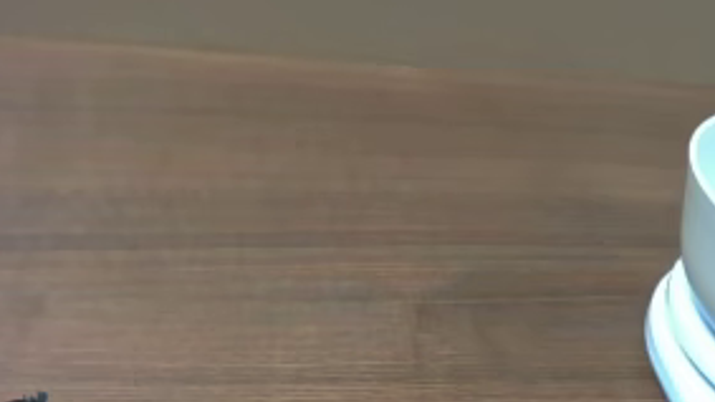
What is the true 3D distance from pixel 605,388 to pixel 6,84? 400 millimeters
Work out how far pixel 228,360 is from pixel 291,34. 319 millimeters
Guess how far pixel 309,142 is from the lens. 507 millimeters
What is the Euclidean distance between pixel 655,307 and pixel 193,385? 203 millimeters
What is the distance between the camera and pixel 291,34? 605 millimeters
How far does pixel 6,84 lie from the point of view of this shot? 531 millimeters
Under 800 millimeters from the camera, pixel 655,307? yes
